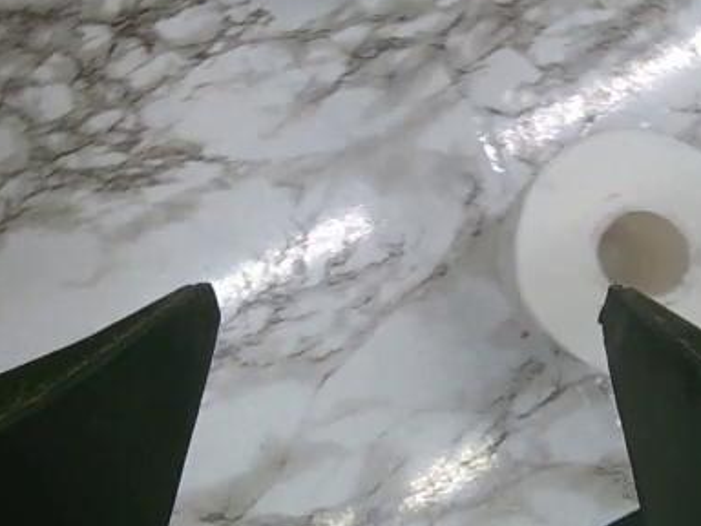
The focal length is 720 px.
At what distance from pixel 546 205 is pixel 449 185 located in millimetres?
123

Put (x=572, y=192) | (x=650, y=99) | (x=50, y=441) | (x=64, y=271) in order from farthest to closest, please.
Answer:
1. (x=64, y=271)
2. (x=650, y=99)
3. (x=572, y=192)
4. (x=50, y=441)

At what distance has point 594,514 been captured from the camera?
15.83 inches

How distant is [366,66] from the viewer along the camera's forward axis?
0.42 metres

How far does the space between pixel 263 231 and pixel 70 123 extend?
0.13 meters

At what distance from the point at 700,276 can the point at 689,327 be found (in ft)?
0.65

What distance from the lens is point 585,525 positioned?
15.85 inches

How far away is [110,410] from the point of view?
111 mm

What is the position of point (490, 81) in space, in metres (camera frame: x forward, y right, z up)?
(0.411, 0.083, 0.108)

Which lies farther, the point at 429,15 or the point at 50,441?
the point at 429,15

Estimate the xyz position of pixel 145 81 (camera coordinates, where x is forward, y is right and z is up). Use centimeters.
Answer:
(43.1, -12.0, 10.7)

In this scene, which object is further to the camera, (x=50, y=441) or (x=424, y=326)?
(x=424, y=326)

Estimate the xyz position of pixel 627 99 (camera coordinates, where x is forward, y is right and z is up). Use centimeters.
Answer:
(40.3, 16.4, 9.7)

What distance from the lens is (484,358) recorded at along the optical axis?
0.41 m

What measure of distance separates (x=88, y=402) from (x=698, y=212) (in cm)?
26.2

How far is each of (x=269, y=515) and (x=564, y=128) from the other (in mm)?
279

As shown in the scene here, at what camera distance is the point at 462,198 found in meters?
0.41

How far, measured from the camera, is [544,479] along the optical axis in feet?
1.33

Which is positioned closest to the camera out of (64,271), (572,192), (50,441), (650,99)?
(50,441)

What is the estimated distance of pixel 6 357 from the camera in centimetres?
43.5

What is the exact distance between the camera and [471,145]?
1.350 feet

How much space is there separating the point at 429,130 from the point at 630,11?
0.14 meters
